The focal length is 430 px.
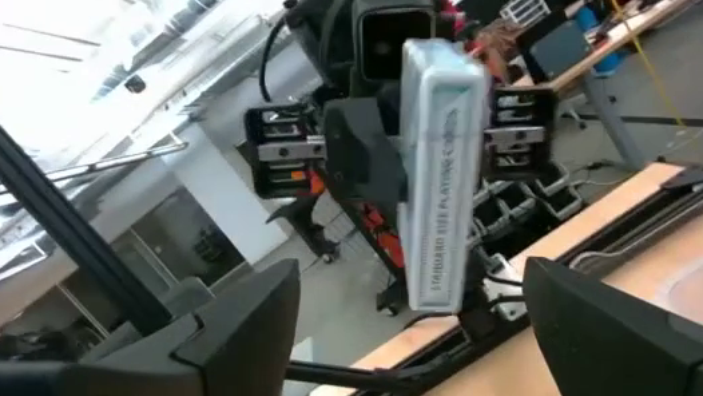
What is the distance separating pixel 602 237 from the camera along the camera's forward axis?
60.3cm

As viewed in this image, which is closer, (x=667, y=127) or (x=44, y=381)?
(x=44, y=381)

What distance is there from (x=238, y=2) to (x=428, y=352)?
4335 mm

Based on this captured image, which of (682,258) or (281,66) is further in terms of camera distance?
(281,66)

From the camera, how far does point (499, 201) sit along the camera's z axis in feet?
7.095

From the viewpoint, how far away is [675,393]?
57mm

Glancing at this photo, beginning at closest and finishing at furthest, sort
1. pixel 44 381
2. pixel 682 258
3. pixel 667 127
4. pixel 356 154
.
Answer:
1. pixel 44 381
2. pixel 356 154
3. pixel 682 258
4. pixel 667 127

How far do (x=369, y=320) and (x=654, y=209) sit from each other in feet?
8.078

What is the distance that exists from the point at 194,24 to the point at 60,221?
161.54 inches

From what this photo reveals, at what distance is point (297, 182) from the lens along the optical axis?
0.872 feet

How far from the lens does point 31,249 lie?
13.861ft

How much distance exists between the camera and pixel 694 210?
536mm

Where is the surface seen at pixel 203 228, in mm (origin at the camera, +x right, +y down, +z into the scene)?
(-1576, 322, 4684)

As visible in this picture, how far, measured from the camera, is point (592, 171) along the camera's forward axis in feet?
8.834

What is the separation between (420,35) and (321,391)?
71.2 centimetres

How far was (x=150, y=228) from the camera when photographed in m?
4.585

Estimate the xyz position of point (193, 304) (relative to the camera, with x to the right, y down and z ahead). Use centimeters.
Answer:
(-42.0, 28.2, 116.1)

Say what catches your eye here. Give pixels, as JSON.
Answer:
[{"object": "deck", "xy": [436, 170]}]
